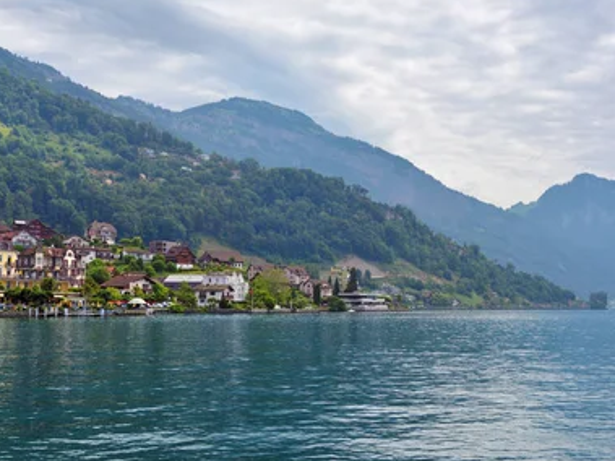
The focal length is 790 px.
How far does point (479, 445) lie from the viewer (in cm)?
3680

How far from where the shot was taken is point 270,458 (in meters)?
33.7

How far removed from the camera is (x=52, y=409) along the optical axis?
4507 cm

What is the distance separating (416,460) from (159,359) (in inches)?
1877

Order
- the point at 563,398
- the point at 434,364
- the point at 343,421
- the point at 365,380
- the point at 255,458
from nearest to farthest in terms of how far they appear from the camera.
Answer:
the point at 255,458 < the point at 343,421 < the point at 563,398 < the point at 365,380 < the point at 434,364

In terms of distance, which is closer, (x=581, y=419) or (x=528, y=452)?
(x=528, y=452)

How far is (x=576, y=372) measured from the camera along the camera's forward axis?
7265 cm

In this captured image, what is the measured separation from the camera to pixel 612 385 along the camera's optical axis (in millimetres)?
61728

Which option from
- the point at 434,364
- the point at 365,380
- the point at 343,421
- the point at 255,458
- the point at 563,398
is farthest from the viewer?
the point at 434,364

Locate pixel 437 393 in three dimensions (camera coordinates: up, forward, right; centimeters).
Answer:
(-1153, 5529, 917)

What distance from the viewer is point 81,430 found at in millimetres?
38935

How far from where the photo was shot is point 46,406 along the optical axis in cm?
4623

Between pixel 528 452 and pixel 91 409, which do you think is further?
pixel 91 409

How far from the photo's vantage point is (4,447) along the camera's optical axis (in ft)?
115

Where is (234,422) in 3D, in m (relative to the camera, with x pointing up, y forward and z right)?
(-10.26, 42.20, -3.87)

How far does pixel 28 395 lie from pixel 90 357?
87.5ft

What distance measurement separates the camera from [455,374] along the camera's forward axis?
2718 inches

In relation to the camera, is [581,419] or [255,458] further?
[581,419]

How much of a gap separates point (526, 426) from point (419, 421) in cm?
576

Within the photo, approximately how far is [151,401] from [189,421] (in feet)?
23.8

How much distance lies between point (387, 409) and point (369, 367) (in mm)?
27342

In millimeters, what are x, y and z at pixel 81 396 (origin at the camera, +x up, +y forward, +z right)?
(-10538, 50455, -14231)

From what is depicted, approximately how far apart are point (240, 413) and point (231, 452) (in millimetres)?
10604
